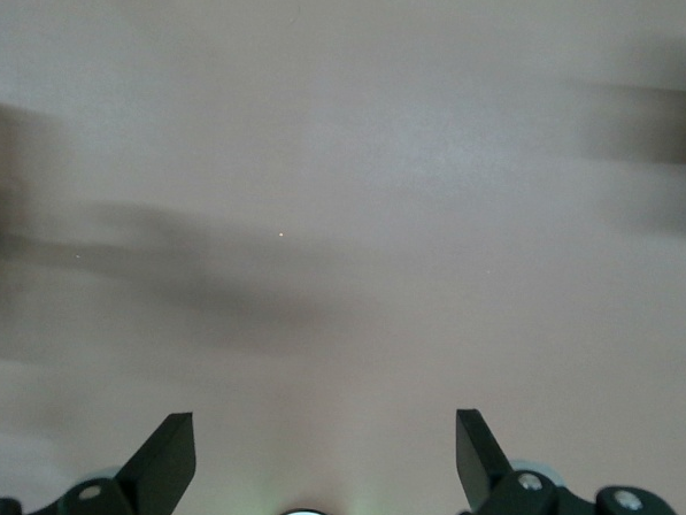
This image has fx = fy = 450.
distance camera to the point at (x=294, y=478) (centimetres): 73.2
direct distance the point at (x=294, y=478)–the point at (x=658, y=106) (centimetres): 78.9
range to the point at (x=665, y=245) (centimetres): 63.6
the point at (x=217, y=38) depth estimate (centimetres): 62.8
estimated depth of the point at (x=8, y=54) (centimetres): 64.8
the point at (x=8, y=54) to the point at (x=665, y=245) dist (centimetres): 99.4
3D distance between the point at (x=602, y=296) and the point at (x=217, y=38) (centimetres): 67.6
